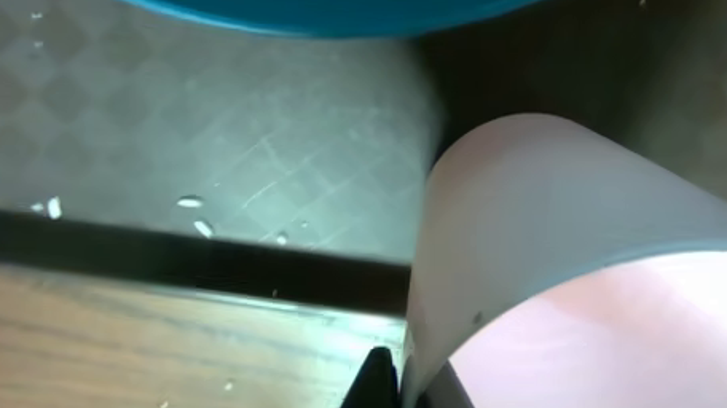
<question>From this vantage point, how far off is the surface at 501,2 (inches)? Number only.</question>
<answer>3.6</answer>
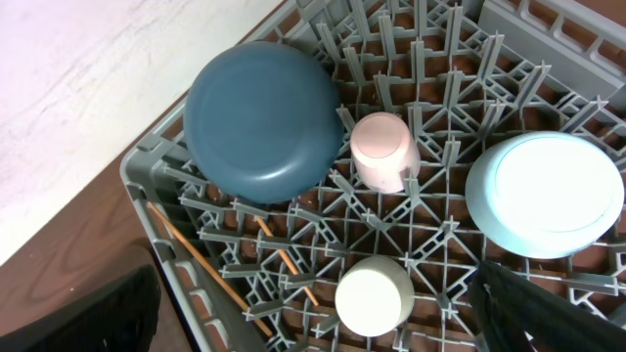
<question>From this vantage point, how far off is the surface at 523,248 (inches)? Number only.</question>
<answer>10.8</answer>
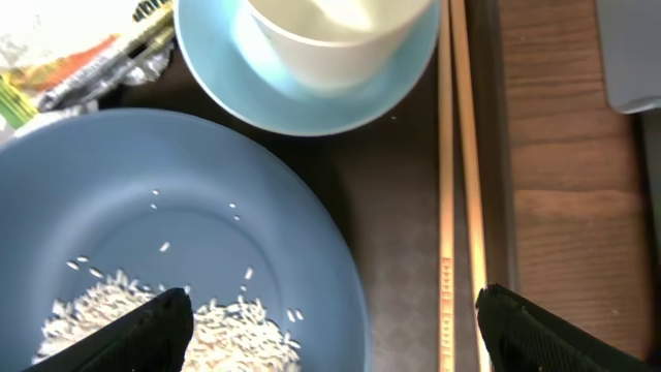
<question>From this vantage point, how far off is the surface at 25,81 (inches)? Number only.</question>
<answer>6.1</answer>
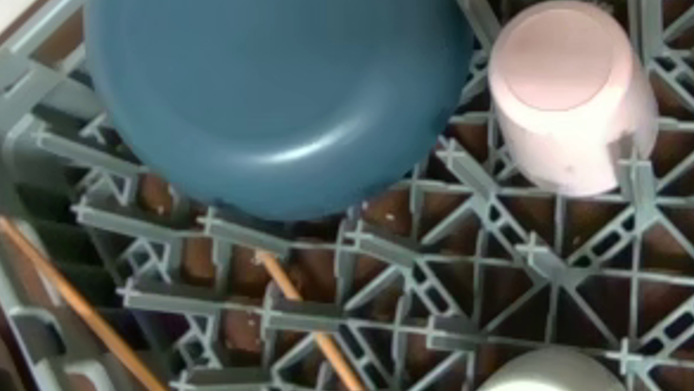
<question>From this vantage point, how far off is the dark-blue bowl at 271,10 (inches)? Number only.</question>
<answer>13.8</answer>
